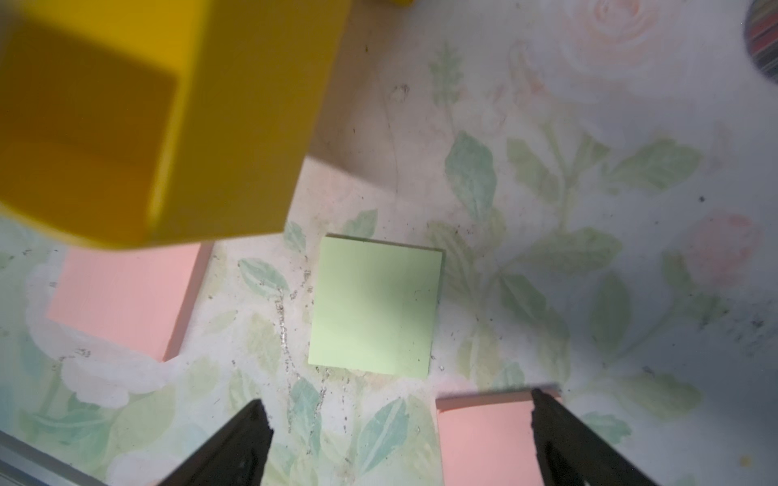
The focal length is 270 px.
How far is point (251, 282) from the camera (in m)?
0.180
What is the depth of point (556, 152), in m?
0.173
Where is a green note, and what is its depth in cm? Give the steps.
Location: (377, 280)
Edges: (315, 299), (435, 314)
Apparent size = sqrt((435 - 315)**2 + (314 - 299)**2) = 121 px
Real size ~ 7.9 cm
Depth = focal length * real size / apparent size = 270 * 7.9 / 121 = 17.6 cm
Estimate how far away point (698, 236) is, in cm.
17.1
